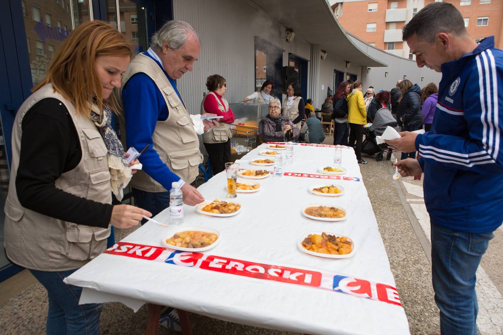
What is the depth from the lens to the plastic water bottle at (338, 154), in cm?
317.6
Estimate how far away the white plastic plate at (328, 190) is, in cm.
233.5
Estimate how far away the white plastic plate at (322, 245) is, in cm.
141.4
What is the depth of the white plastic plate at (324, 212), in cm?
175.8
